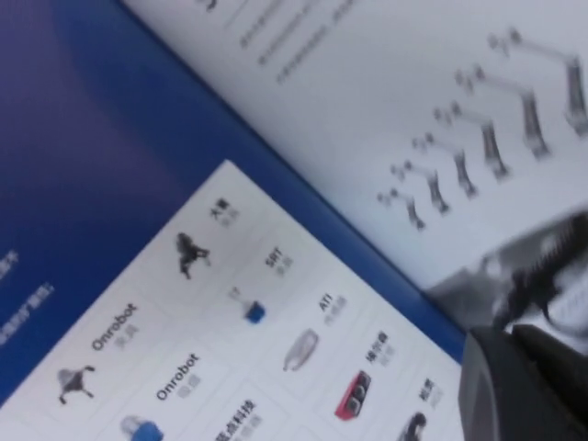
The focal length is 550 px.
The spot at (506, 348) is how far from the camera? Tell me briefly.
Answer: Roughly 99 millimetres from the viewpoint.
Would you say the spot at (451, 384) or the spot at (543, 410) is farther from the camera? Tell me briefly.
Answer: The spot at (451, 384) lies farther out.
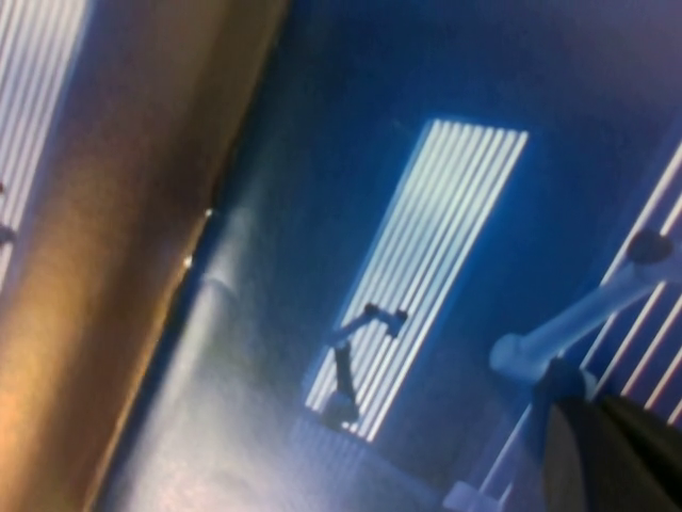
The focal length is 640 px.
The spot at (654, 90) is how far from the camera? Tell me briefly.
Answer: Roughly 111 millimetres from the viewpoint.
